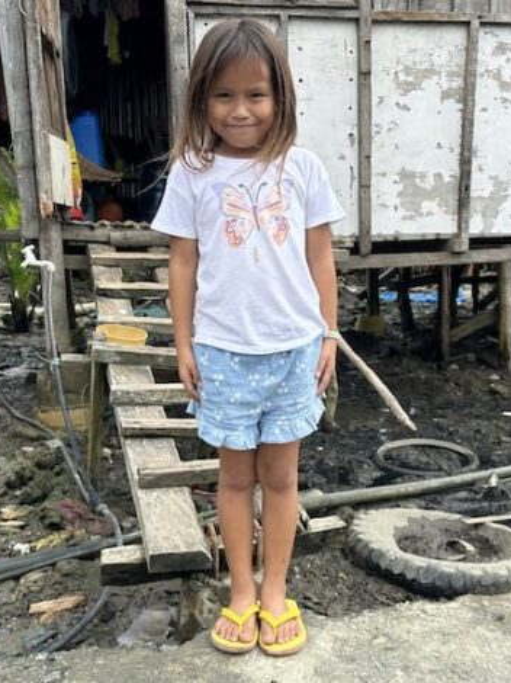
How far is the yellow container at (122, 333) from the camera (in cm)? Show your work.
Edges: (96, 331), (148, 336)
Actual size ~ 29.5 cm
Size in the image = sqrt((148 - 96)**2 + (336 - 331)**2) = 52 px
Focal length ~ 780 px
Distance from the camera = focal length * actual size / size in the image = 780 * 29.5 / 52 = 442.5 cm
